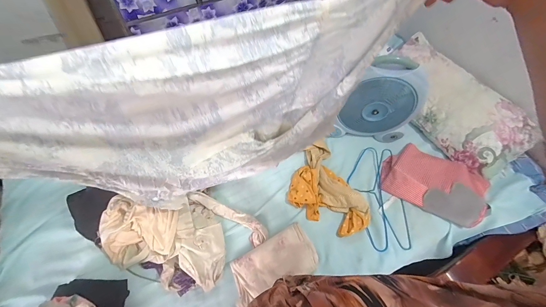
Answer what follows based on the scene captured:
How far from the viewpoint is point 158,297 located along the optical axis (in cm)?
75.5

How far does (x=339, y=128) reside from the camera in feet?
3.37

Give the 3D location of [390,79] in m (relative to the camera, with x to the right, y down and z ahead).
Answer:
(0.398, -0.252, 0.834)

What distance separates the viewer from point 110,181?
0.50 metres

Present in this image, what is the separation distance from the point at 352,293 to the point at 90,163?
401 millimetres

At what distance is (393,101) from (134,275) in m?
1.03

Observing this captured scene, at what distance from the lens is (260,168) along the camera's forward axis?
0.67 m

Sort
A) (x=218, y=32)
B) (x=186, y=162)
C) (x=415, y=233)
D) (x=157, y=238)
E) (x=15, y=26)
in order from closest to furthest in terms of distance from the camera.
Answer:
(x=218, y=32) < (x=186, y=162) < (x=157, y=238) < (x=415, y=233) < (x=15, y=26)

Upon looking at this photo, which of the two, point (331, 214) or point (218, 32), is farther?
point (331, 214)

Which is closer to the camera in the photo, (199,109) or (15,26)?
(199,109)

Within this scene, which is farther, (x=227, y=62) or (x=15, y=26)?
(x=15, y=26)

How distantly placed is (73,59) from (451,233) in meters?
1.12

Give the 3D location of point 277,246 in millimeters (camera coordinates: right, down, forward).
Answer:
(15, 305, 807)

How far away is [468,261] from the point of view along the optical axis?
80.7 cm

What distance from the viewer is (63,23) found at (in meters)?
1.66

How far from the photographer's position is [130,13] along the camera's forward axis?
135.1cm

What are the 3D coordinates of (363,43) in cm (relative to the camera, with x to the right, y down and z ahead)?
(12.9, -15.6, 34.9)

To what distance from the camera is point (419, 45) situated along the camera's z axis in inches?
45.45

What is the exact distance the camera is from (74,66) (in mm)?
244

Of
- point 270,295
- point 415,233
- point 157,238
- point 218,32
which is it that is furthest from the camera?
point 415,233

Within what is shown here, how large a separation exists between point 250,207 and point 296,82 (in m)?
0.62

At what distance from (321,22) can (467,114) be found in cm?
97.3

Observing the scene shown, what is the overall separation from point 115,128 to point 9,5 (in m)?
2.28
